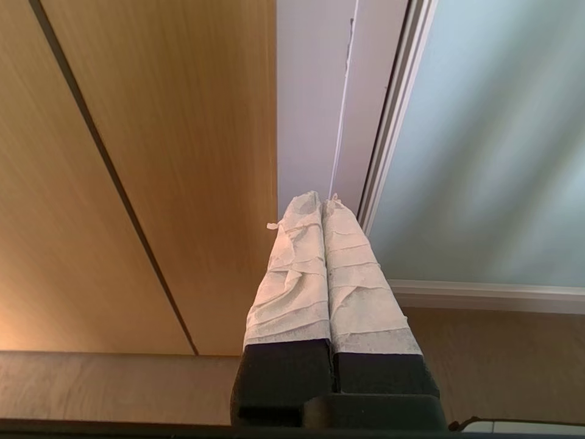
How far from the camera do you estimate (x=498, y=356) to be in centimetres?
78.9

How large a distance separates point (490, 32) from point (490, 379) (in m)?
0.64

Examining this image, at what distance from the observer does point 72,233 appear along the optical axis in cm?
43.6

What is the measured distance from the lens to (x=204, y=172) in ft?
1.19

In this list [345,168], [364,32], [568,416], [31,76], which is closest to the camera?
[31,76]

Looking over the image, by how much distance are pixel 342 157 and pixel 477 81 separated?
6.82 inches

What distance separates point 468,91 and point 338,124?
0.15 m

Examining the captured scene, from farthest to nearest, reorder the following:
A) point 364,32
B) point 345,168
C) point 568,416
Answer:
point 568,416
point 345,168
point 364,32

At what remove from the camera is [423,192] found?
1.948 ft

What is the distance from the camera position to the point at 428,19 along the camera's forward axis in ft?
1.28

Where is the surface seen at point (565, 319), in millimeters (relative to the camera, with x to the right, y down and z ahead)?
(579, 213, 847)

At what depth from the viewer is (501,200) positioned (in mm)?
609

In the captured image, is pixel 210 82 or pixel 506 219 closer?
pixel 210 82

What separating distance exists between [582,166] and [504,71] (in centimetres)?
21.9

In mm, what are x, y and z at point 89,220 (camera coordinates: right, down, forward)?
(-218, 1, 417)

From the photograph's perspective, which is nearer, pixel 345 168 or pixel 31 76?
pixel 31 76

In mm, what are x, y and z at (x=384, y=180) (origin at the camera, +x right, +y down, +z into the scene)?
(131, -55, 569)

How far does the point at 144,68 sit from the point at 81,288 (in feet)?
1.23

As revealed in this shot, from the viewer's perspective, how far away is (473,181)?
22.74 inches

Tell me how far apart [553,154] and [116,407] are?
0.81 meters

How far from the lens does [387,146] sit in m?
0.52

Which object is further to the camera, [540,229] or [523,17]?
[540,229]

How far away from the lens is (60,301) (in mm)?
568
